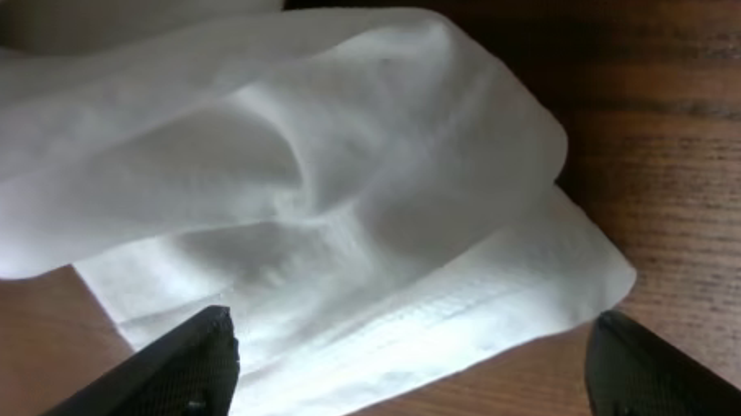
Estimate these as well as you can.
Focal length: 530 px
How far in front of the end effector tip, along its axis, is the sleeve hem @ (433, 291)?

About 10 millimetres.

